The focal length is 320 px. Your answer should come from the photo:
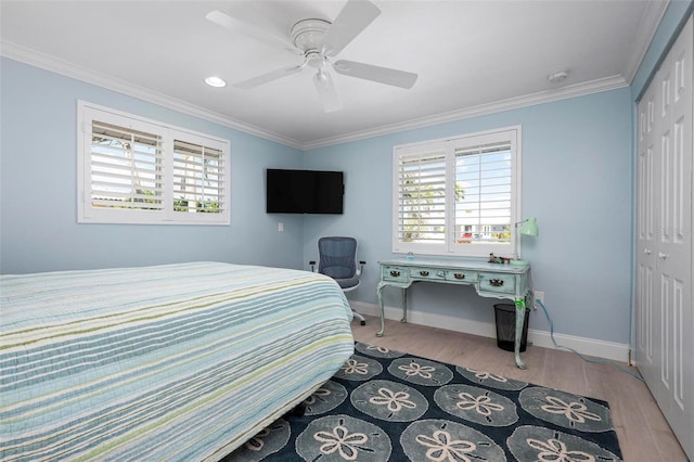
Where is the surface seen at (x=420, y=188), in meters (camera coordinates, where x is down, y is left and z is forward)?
(-0.49, -0.84, 3.66)

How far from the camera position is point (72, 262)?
2.53 m

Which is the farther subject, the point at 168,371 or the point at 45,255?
the point at 45,255

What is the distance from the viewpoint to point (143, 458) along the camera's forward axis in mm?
1004

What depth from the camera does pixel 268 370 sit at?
4.82 feet

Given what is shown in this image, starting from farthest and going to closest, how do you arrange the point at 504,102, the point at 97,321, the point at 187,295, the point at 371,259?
the point at 371,259 → the point at 504,102 → the point at 187,295 → the point at 97,321

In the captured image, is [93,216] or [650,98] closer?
[650,98]

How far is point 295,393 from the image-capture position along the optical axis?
1.65m

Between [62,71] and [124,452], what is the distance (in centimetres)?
285

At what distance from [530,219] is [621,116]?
1.08 m

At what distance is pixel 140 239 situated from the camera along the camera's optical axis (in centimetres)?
294

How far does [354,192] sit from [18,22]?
3.19 metres

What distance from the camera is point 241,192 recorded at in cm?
386

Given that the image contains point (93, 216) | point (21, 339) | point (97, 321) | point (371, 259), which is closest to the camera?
point (21, 339)

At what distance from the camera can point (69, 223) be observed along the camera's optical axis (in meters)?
2.52

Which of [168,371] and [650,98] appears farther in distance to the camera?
[650,98]

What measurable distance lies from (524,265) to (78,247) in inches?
148

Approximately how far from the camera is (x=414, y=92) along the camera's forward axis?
297 cm

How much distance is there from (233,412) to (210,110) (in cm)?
311

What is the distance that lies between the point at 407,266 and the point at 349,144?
195 cm

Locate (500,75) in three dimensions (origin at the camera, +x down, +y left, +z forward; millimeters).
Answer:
(-1273, -1255, 2619)

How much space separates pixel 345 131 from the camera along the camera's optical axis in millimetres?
4141

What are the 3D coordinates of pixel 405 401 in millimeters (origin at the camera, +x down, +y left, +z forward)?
(1055, -358, 1978)
